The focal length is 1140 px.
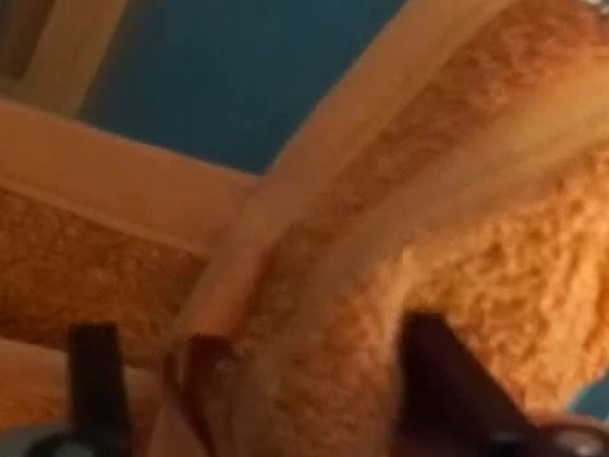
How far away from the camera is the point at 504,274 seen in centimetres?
15.7

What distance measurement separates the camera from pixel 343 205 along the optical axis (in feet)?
0.523

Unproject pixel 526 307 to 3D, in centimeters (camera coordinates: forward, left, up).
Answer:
(15.9, -2.9, -1.1)

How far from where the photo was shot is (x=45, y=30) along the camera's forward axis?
0.312m

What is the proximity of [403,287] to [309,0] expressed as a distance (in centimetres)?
7.9

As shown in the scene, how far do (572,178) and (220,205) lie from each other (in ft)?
0.162

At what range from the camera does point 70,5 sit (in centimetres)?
31.2

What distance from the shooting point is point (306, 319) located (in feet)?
0.507

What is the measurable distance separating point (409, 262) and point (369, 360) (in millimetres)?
14

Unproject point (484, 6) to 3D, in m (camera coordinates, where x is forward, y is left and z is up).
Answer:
(0.160, -0.023, 0.029)

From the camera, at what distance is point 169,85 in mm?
269

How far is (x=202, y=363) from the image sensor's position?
16.2cm

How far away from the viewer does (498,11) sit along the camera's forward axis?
0.159 metres

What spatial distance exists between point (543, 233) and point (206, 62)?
0.114 meters

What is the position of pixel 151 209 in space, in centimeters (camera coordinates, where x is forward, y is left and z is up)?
(17.3, 2.4, 0.3)

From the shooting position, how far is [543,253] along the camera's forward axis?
0.157 metres
